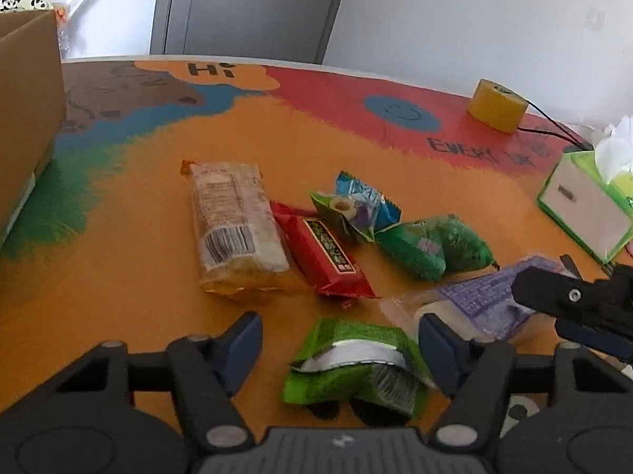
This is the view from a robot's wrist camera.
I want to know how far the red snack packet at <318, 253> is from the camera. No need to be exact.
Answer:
7 in.
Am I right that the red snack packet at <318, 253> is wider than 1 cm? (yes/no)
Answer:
Yes.
